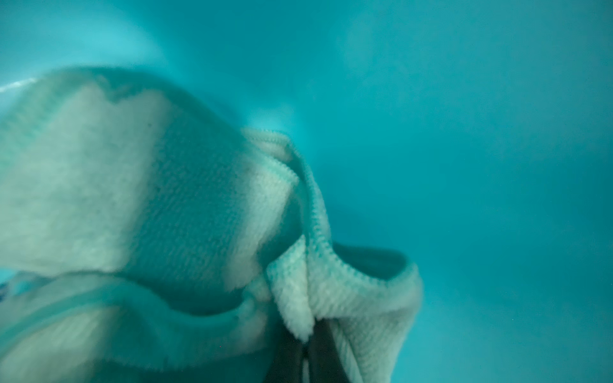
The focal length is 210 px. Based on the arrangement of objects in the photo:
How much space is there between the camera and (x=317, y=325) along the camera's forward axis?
0.246ft

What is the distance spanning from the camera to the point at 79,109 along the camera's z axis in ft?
0.208

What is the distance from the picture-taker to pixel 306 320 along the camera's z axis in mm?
80

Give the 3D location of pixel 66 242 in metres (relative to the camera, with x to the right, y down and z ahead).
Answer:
(-0.073, 0.015, 0.066)

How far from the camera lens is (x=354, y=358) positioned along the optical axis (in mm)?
84

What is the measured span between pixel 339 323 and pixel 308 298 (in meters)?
0.016

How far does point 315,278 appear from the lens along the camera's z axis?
0.085 metres

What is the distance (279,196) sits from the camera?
0.105 metres

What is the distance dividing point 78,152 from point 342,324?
105 millimetres

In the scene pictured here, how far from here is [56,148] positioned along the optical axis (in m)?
0.061

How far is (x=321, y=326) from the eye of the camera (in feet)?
0.245

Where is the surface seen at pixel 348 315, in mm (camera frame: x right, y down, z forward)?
(18, 46, 84)

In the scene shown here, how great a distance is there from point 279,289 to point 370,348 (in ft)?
0.144

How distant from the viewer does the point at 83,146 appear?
0.206ft

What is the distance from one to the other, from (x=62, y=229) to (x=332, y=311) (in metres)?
0.092

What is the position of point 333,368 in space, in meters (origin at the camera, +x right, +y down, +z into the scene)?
(0.008, 0.047, 0.060)

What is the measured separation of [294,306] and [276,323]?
0.048 feet
